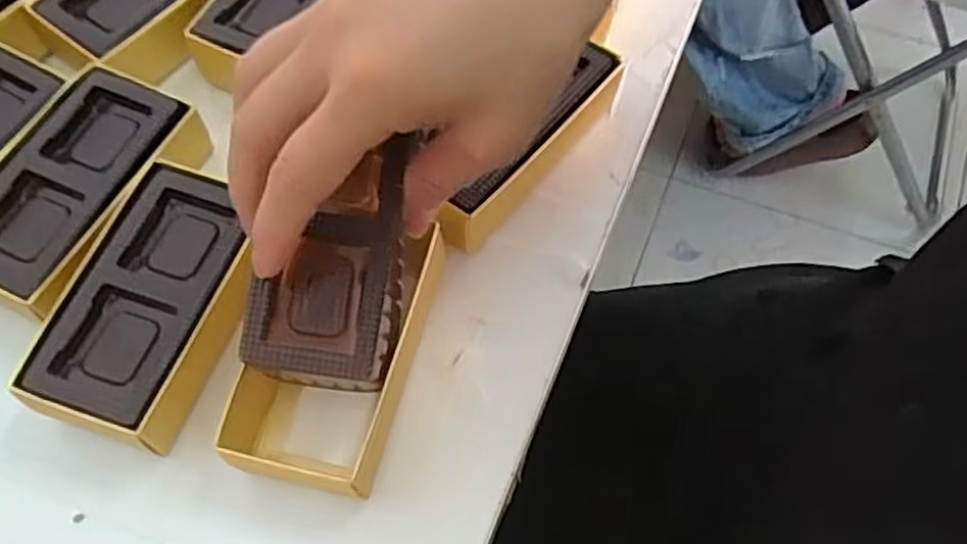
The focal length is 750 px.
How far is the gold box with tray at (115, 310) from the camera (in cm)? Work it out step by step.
Endpoints: (219, 184), (85, 425)
Physical size ~ 11.5 cm
Size in the image = sqrt((219 - 85)**2 + (425 - 184)**2) = 276 px
Depth = focal length * physical size / size in the image = 750 * 11.5 / 276 = 31.2 cm
